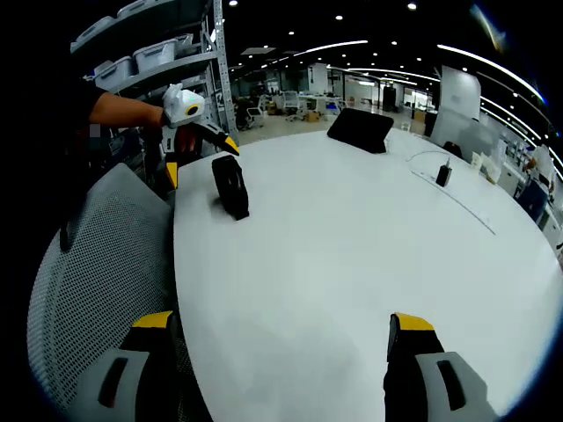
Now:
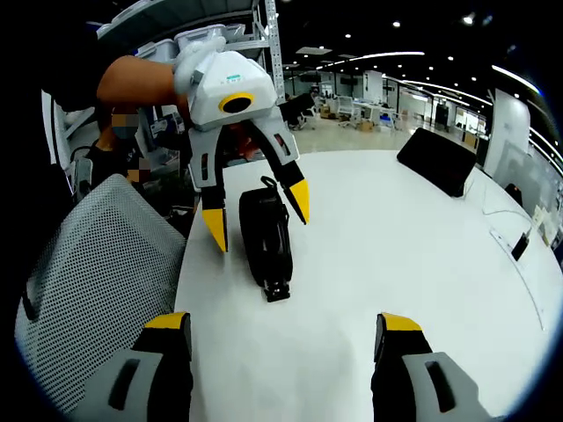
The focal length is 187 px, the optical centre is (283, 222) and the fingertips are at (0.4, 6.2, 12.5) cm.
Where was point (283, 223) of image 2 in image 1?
[239, 173]
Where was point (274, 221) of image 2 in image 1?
[234, 169]
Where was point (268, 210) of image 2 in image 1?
[229, 163]
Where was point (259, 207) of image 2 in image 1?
[224, 163]
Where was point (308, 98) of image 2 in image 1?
[254, 98]
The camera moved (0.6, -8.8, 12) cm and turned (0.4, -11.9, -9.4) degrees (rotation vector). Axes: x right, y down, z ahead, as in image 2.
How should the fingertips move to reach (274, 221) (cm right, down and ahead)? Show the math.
In image 1: (234, 169)
Lens distortion: small
With the camera's turn undone = (234, 169) rotated by (-0.4, 11.9, 9.4) degrees = (283, 168)
Disparity in y = 168 - 221 = -53 px
Pixels from centre = 168 - 222 = -54 px
Depth = (focal length · move down - pixels from centre · move ahead) / disparity = (187 · (-8.8) - (-54) · 12) / (-53) = (-1645.6 - (-648)) / (-53) = -997.6 / (-53) = 18.8 cm
Right of the camera = (x - centre x) · depth / focal length = (274 - 283) · 18.8 / 187 = -0.9 cm
Down from the camera = (y - centre y) · depth / focal length = (221 - 222) · 18.8 / 187 = -0.1 cm
From the fingertips = (right, down, depth) - fingertips = (-0.9, -0.1, 18.8) - (0.4, 6.2, 12.5) = (-1.3, -6.3, 6.3) cm
If I closed now, would that point be between the fingertips? no
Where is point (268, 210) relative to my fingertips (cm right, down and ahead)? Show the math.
In image 1: (229, 163)
Lens distortion: too large to triangulate
Depth ≈ 18.0 cm
Right of the camera = (x - centre x) · depth / focal length = (268 - 283) · 18.0 / 187 = -1.4 cm
Down from the camera = (y - centre y) · depth / focal length = (210 - 222) · 18.0 / 187 = -1.2 cm
From the fingertips = (right, down, depth) - fingertips = (-1.4, -1.2, 18.0) - (0.4, 6.2, 12.5) = (-1.8, -7.4, 5.5) cm
If I closed now, would that point be between the fingertips? no
